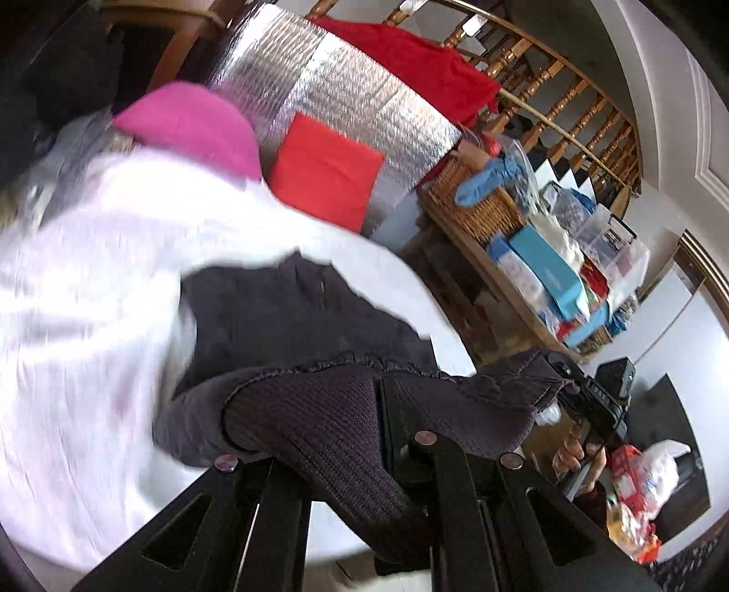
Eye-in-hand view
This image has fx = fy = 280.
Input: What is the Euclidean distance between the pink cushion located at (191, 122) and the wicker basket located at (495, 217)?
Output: ~955mm.
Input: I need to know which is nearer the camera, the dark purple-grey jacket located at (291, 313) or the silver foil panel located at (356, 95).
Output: The dark purple-grey jacket.
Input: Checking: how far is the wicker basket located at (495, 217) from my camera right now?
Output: ~871mm.
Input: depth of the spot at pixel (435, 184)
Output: ~1009mm.
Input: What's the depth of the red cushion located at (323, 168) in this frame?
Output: ~872mm.
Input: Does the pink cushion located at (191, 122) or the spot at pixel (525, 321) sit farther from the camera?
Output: The spot at pixel (525, 321).
